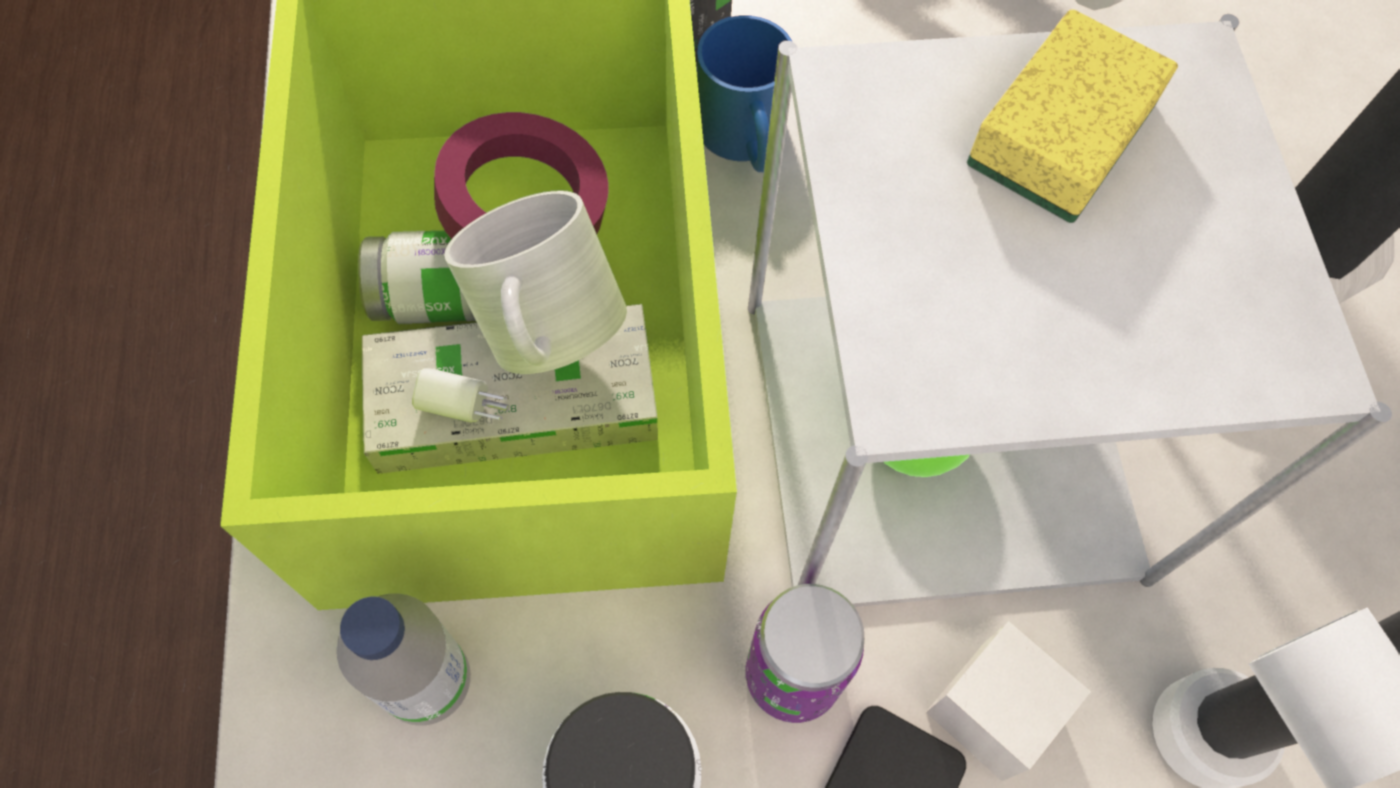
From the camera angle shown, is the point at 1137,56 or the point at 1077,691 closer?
the point at 1137,56

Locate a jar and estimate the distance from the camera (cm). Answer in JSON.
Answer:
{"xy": [804, 652], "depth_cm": 60.4}

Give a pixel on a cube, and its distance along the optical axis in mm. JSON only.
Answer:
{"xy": [1008, 703], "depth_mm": 645}

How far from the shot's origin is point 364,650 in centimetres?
56.9

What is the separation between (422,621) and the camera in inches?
23.90

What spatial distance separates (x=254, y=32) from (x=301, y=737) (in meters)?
1.38

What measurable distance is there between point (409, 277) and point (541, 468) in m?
0.15

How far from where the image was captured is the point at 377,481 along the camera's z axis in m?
0.75

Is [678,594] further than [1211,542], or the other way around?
[678,594]

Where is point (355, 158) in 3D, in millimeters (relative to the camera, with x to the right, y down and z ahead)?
(-256, -175, 838)

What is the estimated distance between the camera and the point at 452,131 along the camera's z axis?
2.852 ft

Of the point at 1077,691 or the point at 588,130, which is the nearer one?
the point at 1077,691

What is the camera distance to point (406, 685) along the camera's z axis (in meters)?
0.60

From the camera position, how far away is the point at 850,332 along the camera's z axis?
0.51 meters

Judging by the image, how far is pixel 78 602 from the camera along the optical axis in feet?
4.48

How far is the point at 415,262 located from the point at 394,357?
0.213 feet

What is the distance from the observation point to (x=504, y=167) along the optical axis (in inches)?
33.99

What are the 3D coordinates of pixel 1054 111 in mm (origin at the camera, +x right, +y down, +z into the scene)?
(164, -131, 522)

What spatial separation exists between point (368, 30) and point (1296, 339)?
60.0cm
